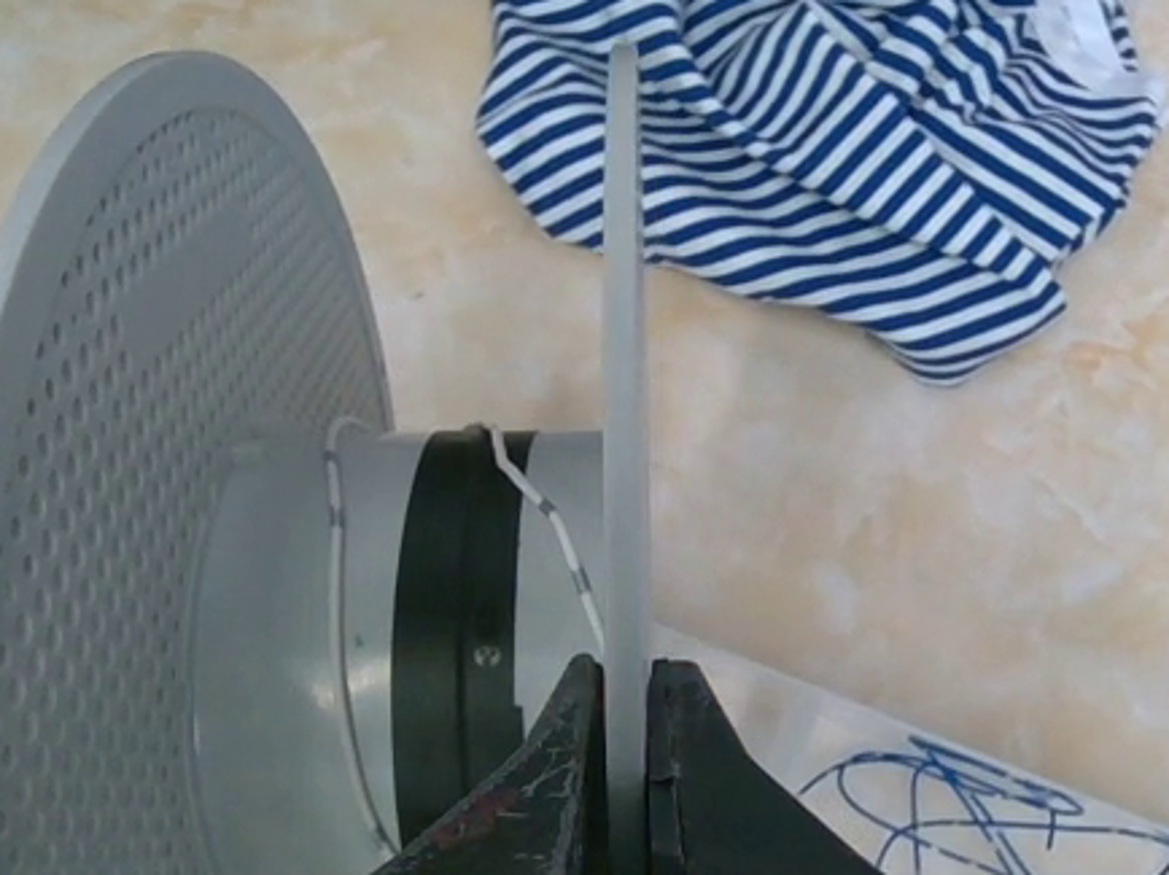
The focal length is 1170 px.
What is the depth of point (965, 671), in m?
0.39
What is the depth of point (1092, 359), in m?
0.42
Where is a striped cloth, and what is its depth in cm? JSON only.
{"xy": [900, 95], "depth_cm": 38.9}
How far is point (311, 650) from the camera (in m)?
0.16
